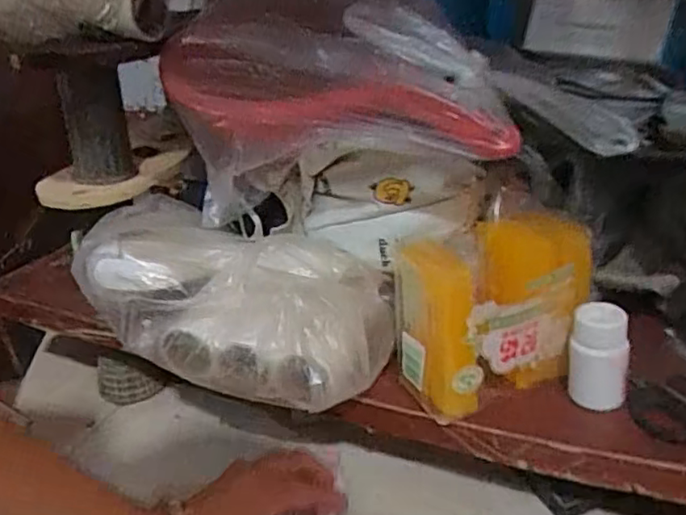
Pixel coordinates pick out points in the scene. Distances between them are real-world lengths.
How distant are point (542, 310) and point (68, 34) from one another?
439 mm

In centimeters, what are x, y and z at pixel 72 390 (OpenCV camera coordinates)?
(-32.7, 16.0, 75.1)

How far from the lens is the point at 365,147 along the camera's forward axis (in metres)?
0.442

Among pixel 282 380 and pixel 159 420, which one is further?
pixel 159 420

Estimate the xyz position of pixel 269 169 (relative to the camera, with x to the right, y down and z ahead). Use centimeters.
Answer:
(-5.5, -6.7, 46.9)

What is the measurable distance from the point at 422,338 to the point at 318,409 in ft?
0.290

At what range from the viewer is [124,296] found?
17.98 inches

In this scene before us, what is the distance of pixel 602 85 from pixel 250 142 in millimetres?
261

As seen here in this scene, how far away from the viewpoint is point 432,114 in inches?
15.65

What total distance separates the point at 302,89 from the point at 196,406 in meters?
0.337

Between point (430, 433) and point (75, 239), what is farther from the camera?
point (75, 239)

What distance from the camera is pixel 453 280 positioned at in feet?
1.278

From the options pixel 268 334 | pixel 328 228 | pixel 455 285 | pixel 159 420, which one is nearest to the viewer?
pixel 455 285

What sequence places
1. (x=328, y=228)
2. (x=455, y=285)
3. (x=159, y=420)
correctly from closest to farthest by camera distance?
(x=455, y=285)
(x=328, y=228)
(x=159, y=420)

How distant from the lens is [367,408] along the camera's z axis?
45.5 cm

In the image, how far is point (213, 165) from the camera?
480mm

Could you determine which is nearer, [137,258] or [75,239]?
[137,258]

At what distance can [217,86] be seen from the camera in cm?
48.1

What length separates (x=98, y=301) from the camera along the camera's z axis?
46.4cm

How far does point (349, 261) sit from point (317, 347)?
0.253 ft

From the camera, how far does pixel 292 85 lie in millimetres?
455

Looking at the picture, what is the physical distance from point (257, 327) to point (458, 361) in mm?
143

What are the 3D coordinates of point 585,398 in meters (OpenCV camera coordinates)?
(0.168, 0.098, 0.427)
